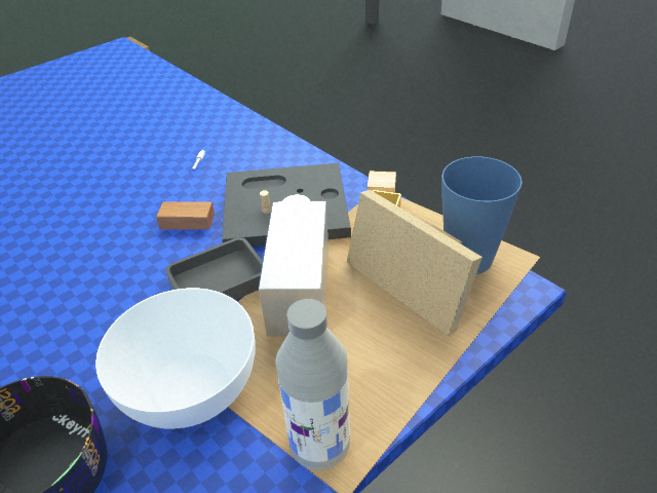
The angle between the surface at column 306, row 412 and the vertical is 0 deg.
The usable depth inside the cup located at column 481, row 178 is 121 mm.
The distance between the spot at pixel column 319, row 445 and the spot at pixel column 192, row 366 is 190 mm.
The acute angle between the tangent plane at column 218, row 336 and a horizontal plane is 51 deg.
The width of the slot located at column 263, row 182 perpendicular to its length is 30 mm.
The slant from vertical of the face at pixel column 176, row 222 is 2 deg.
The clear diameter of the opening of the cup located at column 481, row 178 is 86 mm.
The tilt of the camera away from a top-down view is 48 deg.
